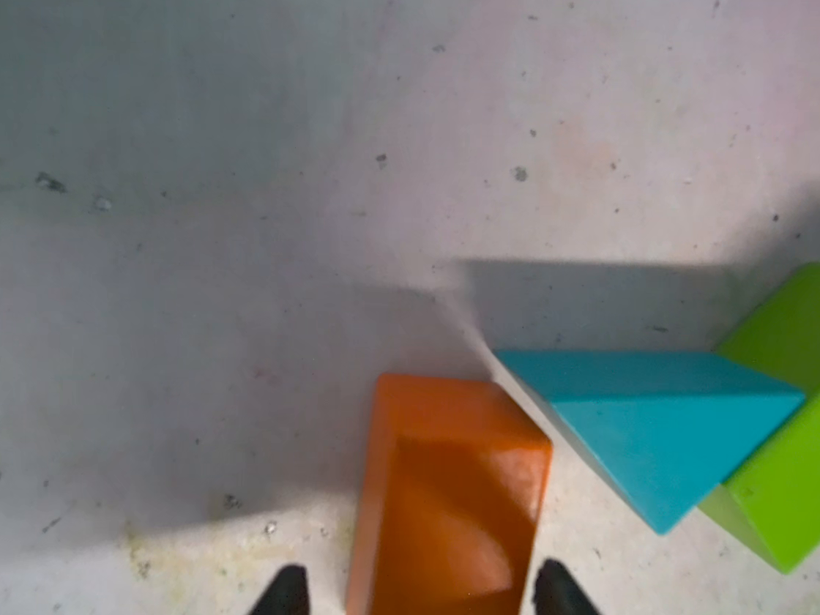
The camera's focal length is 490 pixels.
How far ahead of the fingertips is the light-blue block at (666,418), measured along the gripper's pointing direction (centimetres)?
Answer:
0.9 centimetres.
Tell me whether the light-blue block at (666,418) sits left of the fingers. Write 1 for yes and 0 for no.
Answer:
0
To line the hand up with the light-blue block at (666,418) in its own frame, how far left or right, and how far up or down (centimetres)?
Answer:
Right 4.5 centimetres, up 2.5 centimetres.
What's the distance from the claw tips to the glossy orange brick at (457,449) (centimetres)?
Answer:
2.9 centimetres.
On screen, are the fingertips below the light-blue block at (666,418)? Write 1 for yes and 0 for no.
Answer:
1.
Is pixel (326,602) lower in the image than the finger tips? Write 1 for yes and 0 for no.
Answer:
1.
